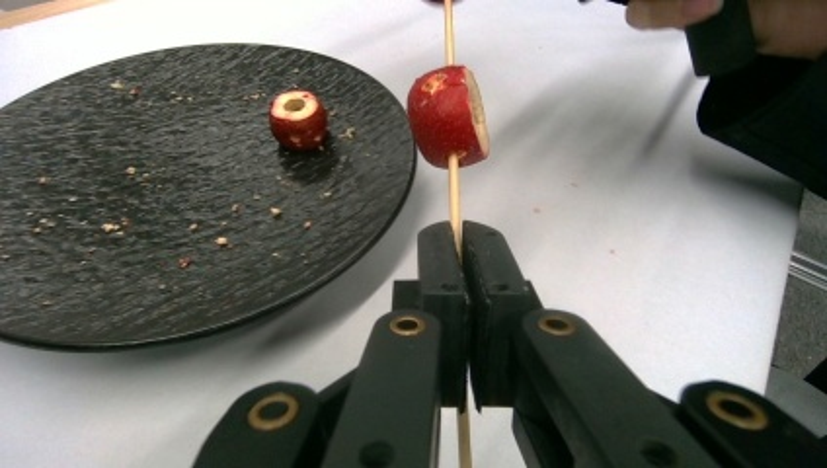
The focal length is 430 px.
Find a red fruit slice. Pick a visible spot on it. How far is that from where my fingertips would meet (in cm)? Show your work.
Where the fingertips would meet: pixel (449, 262), depth ~ 11.4 cm
Red fruit slice: pixel (297, 110), depth ~ 22.1 cm
Forward = object depth - fingertip depth = 22.1 - 11.4 = 10.7 cm
Right of the fingertips ~ -7.0 cm
Down from the fingertips ~ -7.2 cm
Straight-line distance = sqrt(forward**2 + right**2 + down**2) = sqrt(10.7**2 + (-7.0)**2 + (-7.2)**2) = 14.7 cm
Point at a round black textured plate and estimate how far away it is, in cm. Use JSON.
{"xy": [147, 170], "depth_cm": 20.6}
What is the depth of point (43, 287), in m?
0.151
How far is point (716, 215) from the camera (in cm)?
21.8
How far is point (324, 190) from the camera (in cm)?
19.9
